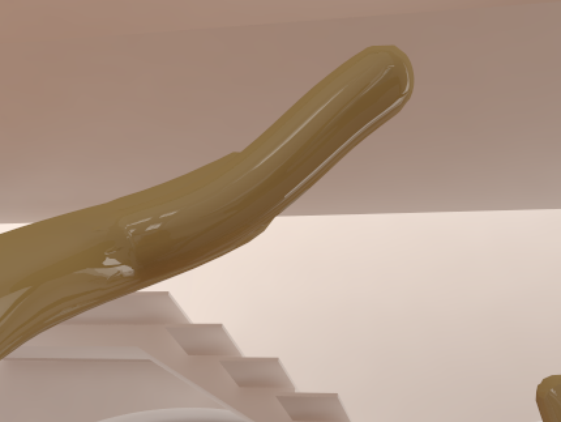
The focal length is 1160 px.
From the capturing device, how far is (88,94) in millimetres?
4848

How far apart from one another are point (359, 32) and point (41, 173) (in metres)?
1.94

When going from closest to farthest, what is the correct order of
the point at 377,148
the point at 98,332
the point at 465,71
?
1. the point at 465,71
2. the point at 377,148
3. the point at 98,332

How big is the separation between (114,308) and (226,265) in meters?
1.16

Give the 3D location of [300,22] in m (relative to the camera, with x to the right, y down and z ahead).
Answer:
(0.07, -0.68, 4.29)

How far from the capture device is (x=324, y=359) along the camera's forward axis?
6749mm

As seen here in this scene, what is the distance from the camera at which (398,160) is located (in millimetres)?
5208

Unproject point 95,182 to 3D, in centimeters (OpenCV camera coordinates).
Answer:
(-90, -14, 560)

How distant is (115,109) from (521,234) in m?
2.89

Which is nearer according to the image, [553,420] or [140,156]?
[553,420]

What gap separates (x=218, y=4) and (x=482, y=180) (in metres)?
2.18

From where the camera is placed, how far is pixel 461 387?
21.4ft

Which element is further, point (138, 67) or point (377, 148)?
point (377, 148)

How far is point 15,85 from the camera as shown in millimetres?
4812

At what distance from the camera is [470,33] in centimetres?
430

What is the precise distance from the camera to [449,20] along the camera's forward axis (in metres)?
4.23

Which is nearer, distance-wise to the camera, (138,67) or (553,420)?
(553,420)

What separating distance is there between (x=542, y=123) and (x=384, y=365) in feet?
7.35

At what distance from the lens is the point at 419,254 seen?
692cm

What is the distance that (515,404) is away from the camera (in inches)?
253

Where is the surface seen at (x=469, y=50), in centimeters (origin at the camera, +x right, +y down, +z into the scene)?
(69, -58, 440)

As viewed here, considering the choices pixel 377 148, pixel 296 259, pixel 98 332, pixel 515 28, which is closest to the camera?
pixel 515 28

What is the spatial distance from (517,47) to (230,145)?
4.55 feet
